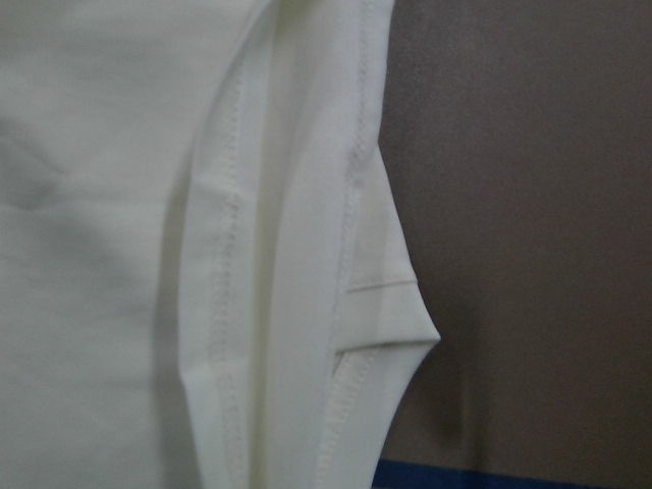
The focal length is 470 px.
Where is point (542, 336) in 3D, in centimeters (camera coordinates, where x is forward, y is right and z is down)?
(17.8, 8.2, 3.6)

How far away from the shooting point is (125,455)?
0.15 m

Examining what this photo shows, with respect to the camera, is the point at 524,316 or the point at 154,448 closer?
the point at 154,448

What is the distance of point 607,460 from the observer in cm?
17.9

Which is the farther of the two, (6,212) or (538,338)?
(538,338)

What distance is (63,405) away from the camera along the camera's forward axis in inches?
5.75

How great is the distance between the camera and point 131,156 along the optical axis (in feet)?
0.50

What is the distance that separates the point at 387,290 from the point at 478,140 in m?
0.07

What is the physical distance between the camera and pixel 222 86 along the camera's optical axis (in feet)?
0.54

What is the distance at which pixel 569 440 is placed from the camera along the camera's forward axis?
0.18m

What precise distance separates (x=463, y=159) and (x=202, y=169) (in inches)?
3.77

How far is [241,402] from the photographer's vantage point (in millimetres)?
151

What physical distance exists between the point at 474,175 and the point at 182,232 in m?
0.11

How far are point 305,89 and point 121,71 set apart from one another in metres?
0.06

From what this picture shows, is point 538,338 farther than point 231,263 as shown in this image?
Yes

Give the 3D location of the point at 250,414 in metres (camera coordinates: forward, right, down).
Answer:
(0.151, -0.025, 0.055)

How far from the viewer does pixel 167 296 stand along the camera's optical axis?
0.15m

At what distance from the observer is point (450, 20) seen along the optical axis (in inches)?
7.13

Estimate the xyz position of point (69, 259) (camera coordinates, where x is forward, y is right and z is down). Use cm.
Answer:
(14.8, -8.1, 0.5)

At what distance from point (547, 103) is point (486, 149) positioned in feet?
0.11

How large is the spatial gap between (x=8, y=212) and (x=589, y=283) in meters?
0.21
